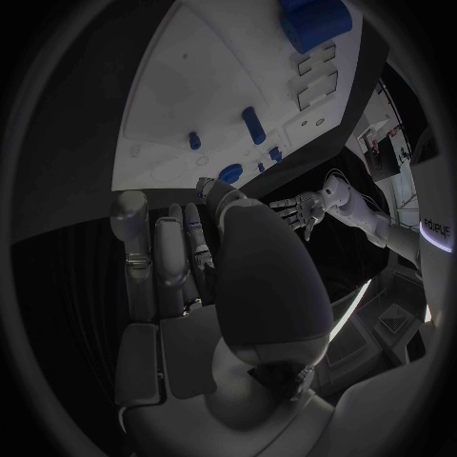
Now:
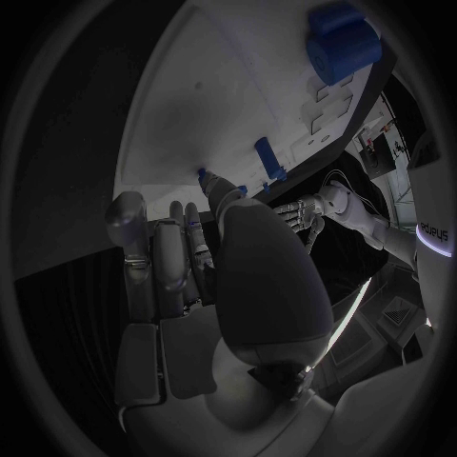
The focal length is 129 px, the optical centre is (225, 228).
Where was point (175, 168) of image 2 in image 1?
[170, 129]
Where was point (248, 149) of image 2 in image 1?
[236, 118]
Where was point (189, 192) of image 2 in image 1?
[185, 162]
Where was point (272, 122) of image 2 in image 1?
[257, 93]
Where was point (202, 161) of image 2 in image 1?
[195, 128]
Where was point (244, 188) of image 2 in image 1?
[239, 166]
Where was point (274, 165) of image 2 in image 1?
[261, 133]
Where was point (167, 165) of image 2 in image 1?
[162, 125]
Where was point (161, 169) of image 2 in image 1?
[157, 129]
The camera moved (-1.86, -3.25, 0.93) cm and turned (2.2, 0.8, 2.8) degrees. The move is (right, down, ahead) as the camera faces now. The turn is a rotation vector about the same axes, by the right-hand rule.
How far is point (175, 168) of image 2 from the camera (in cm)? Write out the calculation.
Same point in image 1: (170, 129)
Lens distortion: too large to triangulate
Depth: about 10.6 cm
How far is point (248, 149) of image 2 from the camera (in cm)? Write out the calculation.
Same point in image 1: (236, 118)
Lens distortion: too large to triangulate
Depth: about 13.5 cm
